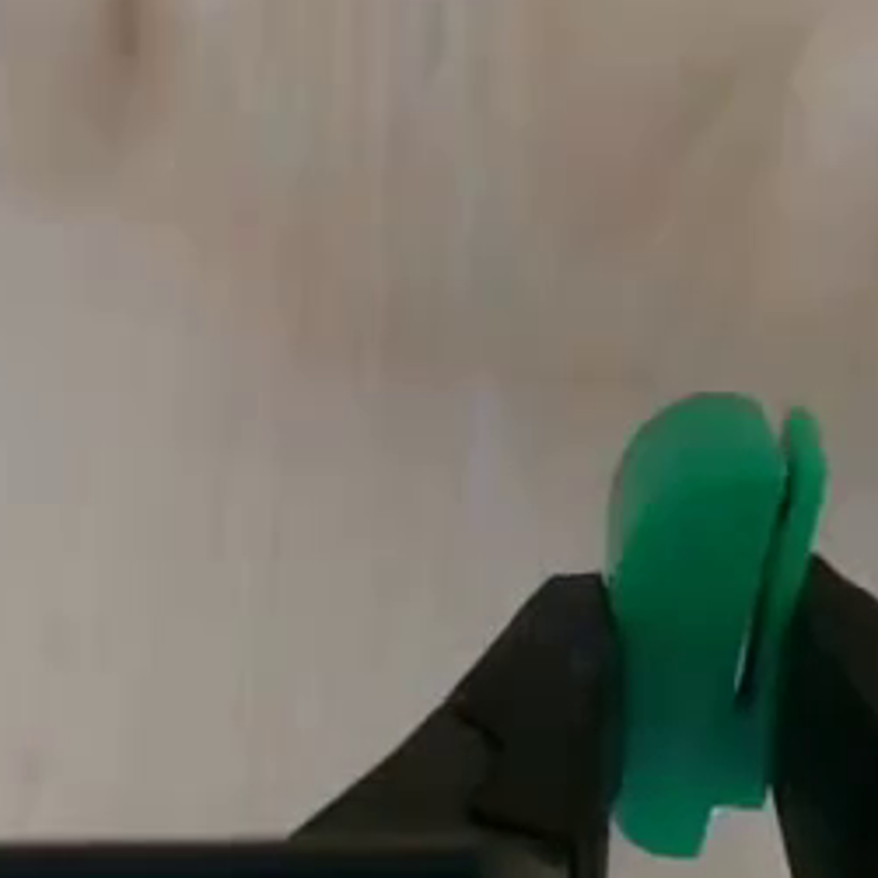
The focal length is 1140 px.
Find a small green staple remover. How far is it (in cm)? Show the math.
Pixel: (711, 519)
Edge pixels: (652, 851), (737, 393)
Span in the image = √((737 - 652)² + (851 - 393)²) = 466 px
True span ≈ 4.0 cm
Depth = focal length × true span / span in the image = 1140 × 4.0 / 466 = 9.8 cm
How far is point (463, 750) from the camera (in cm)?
6.8
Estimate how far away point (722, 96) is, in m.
0.115
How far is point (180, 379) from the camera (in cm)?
12.6
